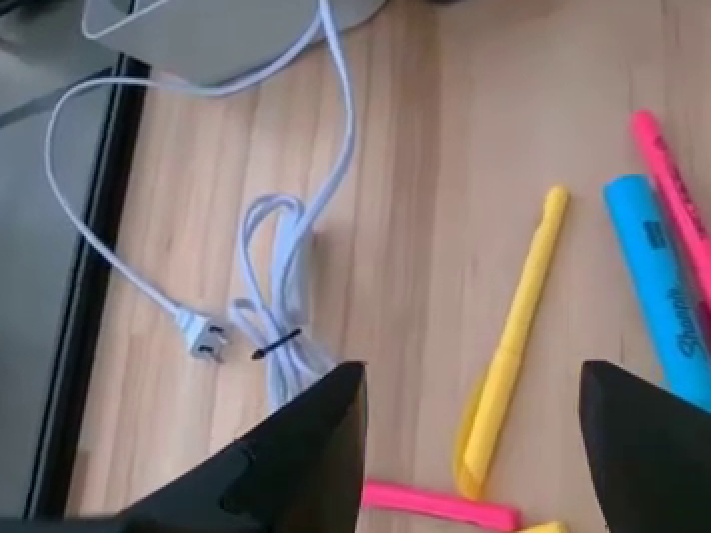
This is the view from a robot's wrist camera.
Turning the picture a quarter turn clockwise, is the yellow marker at (492, 396) then below or above the blue marker at (630, 198)?
Answer: above
If this camera image were flipped horizontally once, which side of the yellow marker at (492, 396) would the blue marker at (630, 198) be on: right or left?
Answer: left
In top-left-origin pixel coordinates, is the y of the blue marker at (630, 198) minus the y of the yellow marker at (492, 396) positive or negative?
Answer: negative
